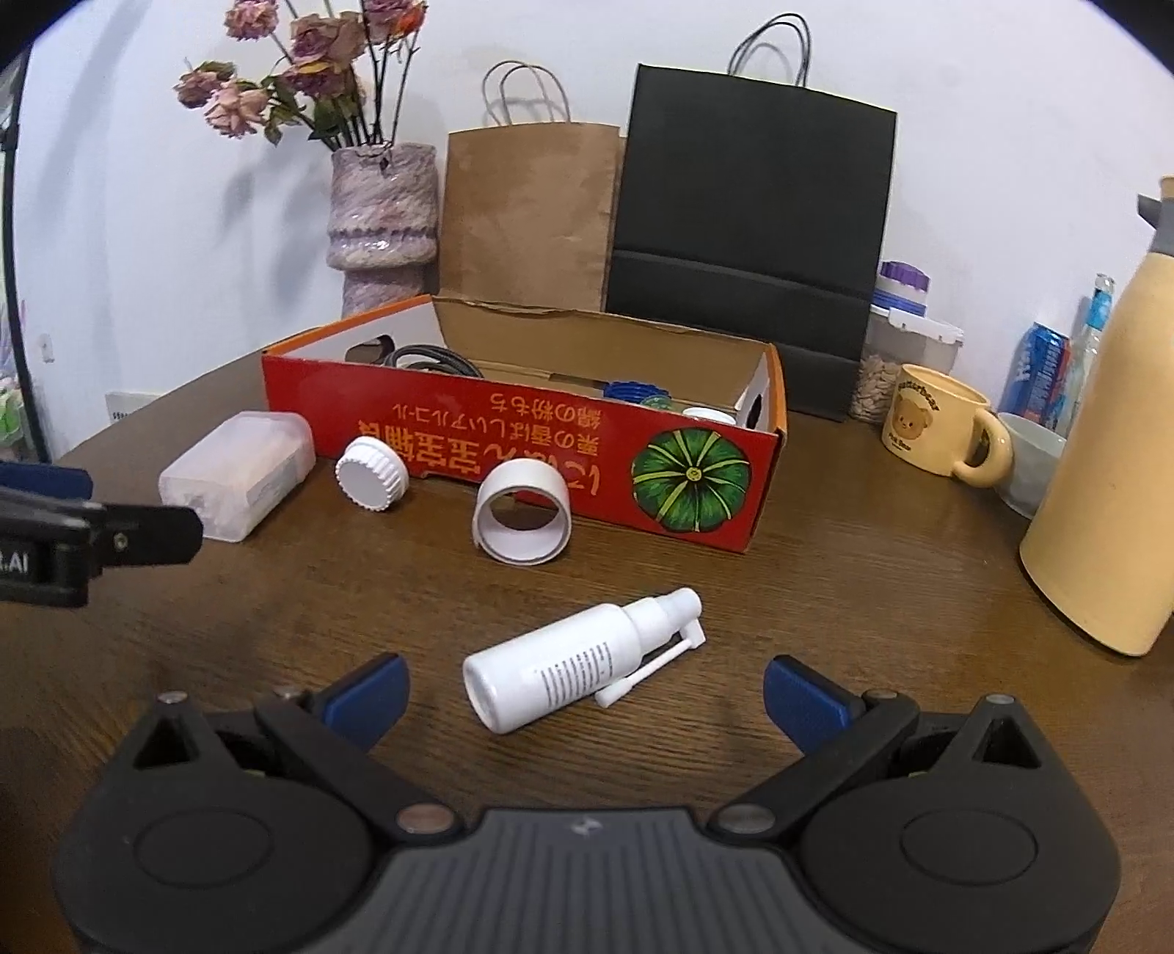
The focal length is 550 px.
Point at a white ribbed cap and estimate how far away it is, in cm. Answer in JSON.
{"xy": [373, 472], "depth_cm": 26.3}
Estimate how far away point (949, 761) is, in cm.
6.1
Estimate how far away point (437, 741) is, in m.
0.17
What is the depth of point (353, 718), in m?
0.10
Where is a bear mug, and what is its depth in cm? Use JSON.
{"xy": [940, 430], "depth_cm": 39.7}
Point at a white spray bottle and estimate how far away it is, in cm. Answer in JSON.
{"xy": [566, 661], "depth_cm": 17.5}
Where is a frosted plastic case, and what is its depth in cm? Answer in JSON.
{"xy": [235, 470], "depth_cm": 24.4}
